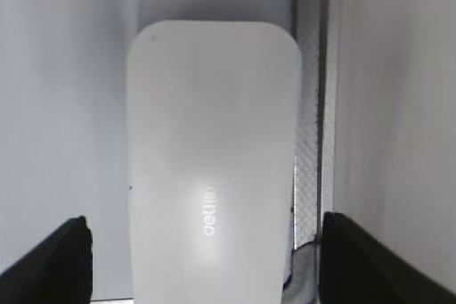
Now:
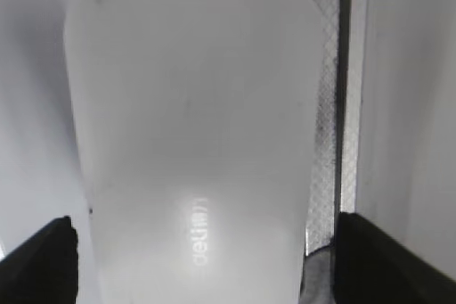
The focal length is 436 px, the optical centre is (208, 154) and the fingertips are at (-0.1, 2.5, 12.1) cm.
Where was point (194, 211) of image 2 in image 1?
[206, 191]
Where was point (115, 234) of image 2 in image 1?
[147, 208]
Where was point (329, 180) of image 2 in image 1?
[312, 185]
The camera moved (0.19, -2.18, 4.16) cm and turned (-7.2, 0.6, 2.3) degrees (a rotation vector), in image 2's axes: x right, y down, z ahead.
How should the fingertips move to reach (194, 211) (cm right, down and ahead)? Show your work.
In image 1: (206, 191)
Lens distortion: small
Without the rotation = (206, 191) rotated by (7.2, -0.6, -2.3) degrees = (202, 136)
Disparity in y = 136 - 211 = -75 px
Pixels from centre = 136 - 154 = -18 px
Depth = (focal length · move down - pixels from centre · move ahead) / disparity = (436 · (-2.18) - (-18) · 4.16) / (-75) = (-950.48 - (-74.88)) / (-75) = -875.6 / (-75) = 11.7 cm
Right of the camera = (x - centre x) · depth / focal length = (194 - 208) · 11.7 / 436 = -0.4 cm
Down from the camera = (y - centre y) · depth / focal length = (211 - 154) · 11.7 / 436 = 1.5 cm
From the fingertips = (right, down, depth) - fingertips = (-0.4, 1.5, 11.7) - (-0.1, 2.5, 12.1) = (-0.3, -1.0, -0.4) cm
Between the fingers? maybe
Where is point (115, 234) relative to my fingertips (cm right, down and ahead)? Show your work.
In image 1: (147, 208)
Lens distortion: small
Without the rotation = (147, 208) rotated by (7.2, -0.6, -2.3) degrees = (144, 155)
Disparity in y = 155 - 234 = -79 px
Pixels from centre = 155 - 154 = 1 px
Depth = (focal length · move down - pixels from centre · move ahead) / disparity = (436 · (-2.18) - 1 · 4.16) / (-79) = (-950.48 - 4.16) / (-79) = -954.64 / (-79) = 12.1 cm
Right of the camera = (x - centre x) · depth / focal length = (115 - 208) · 12.1 / 436 = -2.6 cm
Down from the camera = (y - centre y) · depth / focal length = (234 - 154) · 12.1 / 436 = 2.2 cm
From the fingertips = (right, down, depth) - fingertips = (-2.6, 2.2, 12.1) - (-0.1, 2.5, 12.1) = (-2.5, -0.3, 0.0) cm
Between the fingers? maybe
